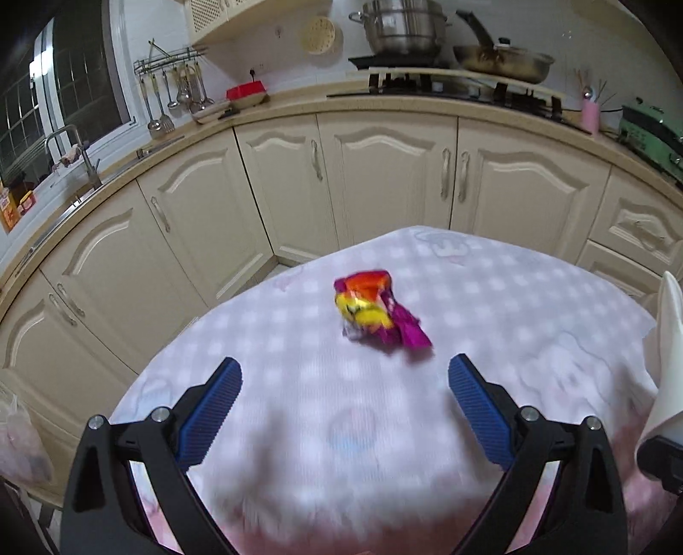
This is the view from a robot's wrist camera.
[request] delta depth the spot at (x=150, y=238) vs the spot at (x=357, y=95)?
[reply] 0.101 m
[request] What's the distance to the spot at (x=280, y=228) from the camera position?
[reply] 1.122 m
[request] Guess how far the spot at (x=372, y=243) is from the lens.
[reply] 0.233 m
